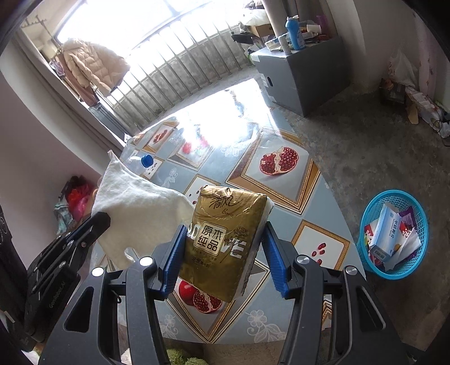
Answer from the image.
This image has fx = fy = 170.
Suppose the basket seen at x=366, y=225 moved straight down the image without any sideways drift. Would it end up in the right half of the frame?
yes
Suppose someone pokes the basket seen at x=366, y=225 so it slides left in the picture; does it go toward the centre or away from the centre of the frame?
toward the centre
